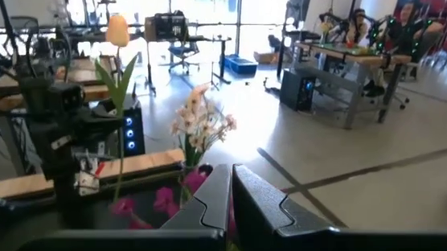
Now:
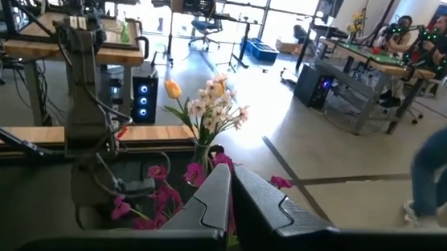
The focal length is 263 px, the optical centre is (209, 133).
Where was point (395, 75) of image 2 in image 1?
[374, 64]
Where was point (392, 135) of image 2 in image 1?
[384, 123]
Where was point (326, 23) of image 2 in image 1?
[297, 28]
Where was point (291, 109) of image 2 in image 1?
[280, 116]
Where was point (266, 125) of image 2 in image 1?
[258, 136]
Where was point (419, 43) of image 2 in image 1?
[388, 31]
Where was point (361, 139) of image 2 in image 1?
[354, 133]
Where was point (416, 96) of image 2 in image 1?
[398, 81]
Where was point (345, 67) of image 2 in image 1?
[324, 66]
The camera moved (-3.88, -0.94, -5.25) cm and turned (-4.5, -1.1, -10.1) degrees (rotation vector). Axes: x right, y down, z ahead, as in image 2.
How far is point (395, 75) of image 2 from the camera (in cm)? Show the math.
In image 1: (374, 64)
Lens distortion: small
Corrected for the turn = (374, 64) rotated by (4.5, 1.1, 10.1) degrees = (396, 72)
Shift in y = 72 - 75 = -3 px, too small to triangulate
Depth ≈ 286.0 cm
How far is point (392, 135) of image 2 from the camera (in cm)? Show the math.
In image 1: (384, 123)
Lens distortion: small
Corrected for the turn = (384, 123) rotated by (4.5, 1.1, 10.1) degrees = (392, 134)
Shift in y = 134 - 135 = -1 px, too small to triangulate
Depth ≈ 337.2 cm
